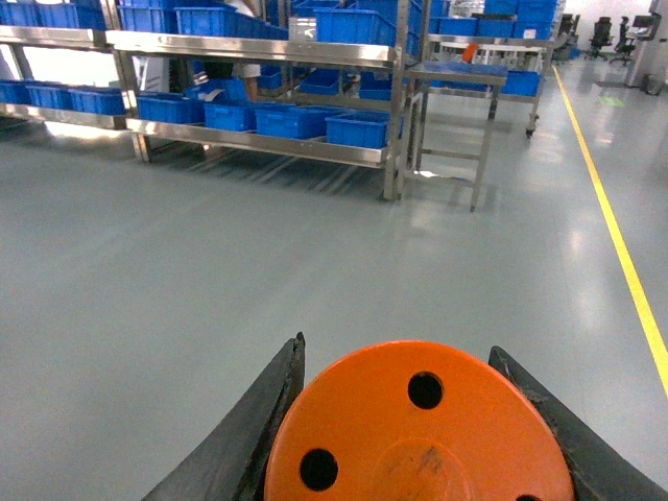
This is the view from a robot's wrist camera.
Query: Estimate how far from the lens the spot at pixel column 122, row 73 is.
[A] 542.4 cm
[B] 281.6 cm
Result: [B] 281.6 cm
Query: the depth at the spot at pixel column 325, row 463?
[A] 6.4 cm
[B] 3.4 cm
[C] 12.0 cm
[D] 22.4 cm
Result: [A] 6.4 cm
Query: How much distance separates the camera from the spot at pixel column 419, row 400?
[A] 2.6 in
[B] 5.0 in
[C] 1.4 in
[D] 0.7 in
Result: [A] 2.6 in
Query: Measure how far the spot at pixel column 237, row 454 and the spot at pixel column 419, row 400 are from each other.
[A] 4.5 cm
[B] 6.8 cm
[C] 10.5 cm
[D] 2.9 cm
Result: [D] 2.9 cm
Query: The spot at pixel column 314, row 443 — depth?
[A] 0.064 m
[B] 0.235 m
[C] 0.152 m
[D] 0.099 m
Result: [A] 0.064 m
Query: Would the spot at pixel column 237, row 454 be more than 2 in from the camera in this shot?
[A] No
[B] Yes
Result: [B] Yes
